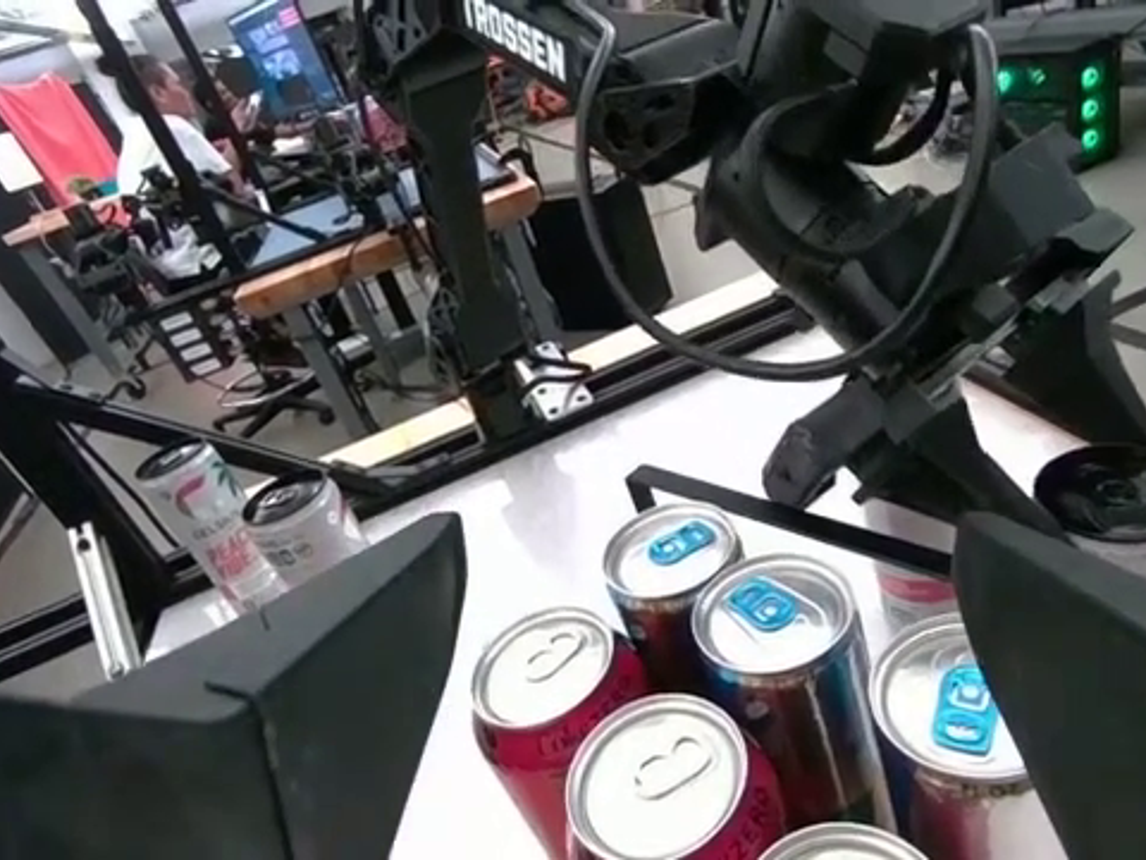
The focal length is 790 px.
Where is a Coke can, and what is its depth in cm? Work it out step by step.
Location: (559, 672)
Endpoints: (506, 787), (593, 614)
Span in pixels = √((593 - 506)² + (787 - 614)²) = 194 px
Actual span ≈ 6.4 cm
Depth = focal length × actual span / span in pixels = 790 × 6.4 / 194 = 26.1 cm
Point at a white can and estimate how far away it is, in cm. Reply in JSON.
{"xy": [189, 481], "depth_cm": 58.2}
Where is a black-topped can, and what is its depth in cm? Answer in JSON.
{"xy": [1123, 493], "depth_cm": 27.8}
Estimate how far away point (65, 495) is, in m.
0.660
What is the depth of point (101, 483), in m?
0.679
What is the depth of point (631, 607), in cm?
27.7
